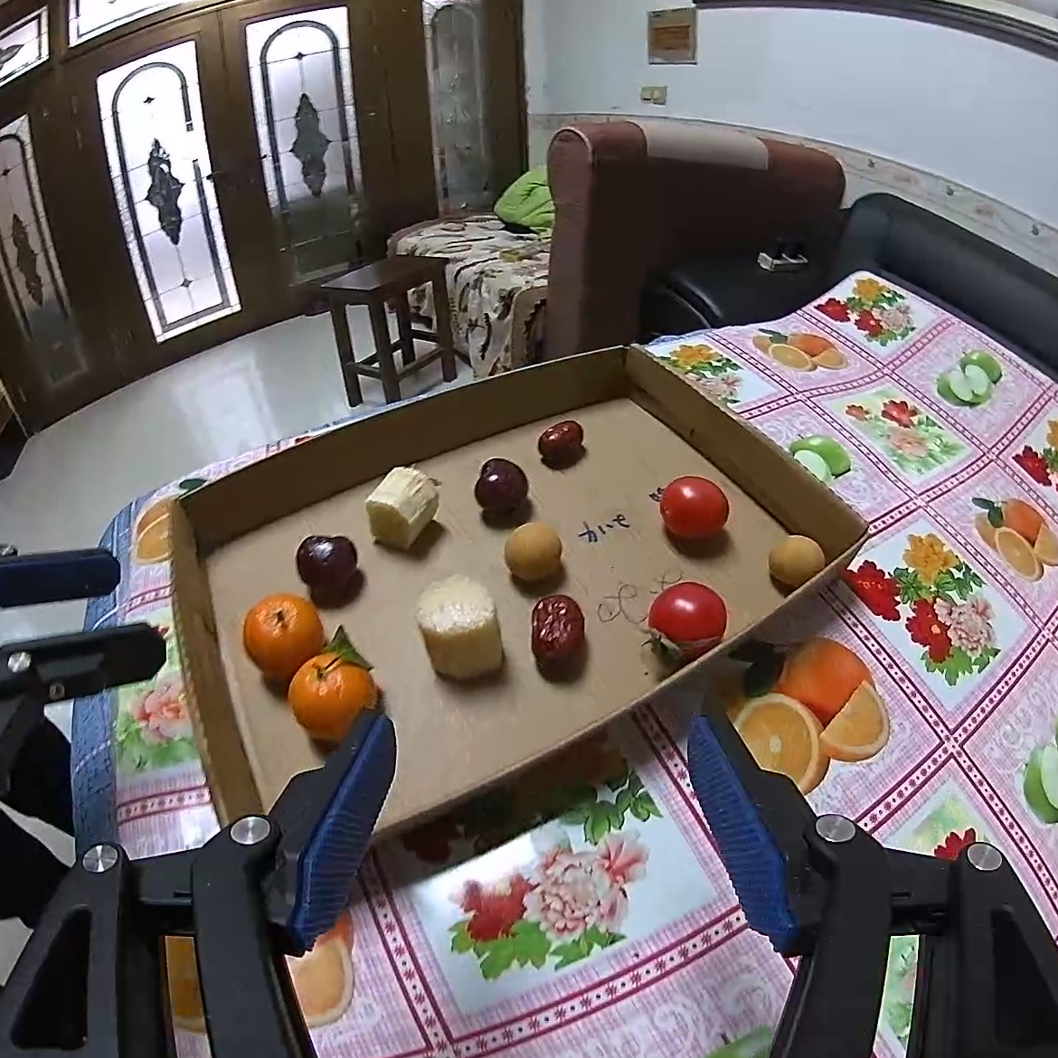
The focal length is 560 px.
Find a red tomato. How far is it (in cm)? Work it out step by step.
Location: (692, 505)
Opposite edges: (660, 508), (729, 508)
Apparent size = 729 - 660 = 69 px
Physical size ~ 3.4 cm
Distance = focal length * physical size / apparent size = 560 * 3.4 / 69 = 27.6 cm
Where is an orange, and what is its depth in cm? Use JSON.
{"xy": [822, 672], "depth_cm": 22.9}
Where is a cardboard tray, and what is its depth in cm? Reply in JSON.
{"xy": [651, 427], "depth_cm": 34.5}
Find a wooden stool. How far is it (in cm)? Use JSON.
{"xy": [385, 284], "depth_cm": 152.6}
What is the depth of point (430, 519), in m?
0.27
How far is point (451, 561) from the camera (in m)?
0.27
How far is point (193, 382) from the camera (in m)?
2.20
